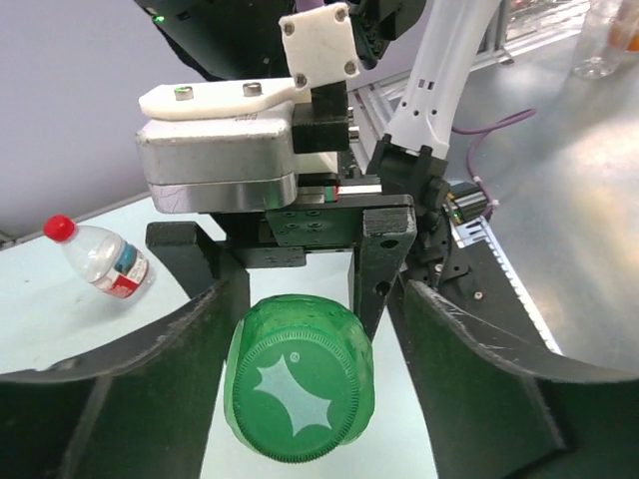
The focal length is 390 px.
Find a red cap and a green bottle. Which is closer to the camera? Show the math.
Red cap: pixel (58, 229), depth ≈ 46.6 cm
Green bottle: pixel (298, 381), depth ≈ 12.4 cm
Depths: 12.4 < 46.6
Closer to the camera: green bottle
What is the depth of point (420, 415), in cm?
42.4
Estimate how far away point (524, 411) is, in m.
0.06
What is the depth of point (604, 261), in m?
0.45
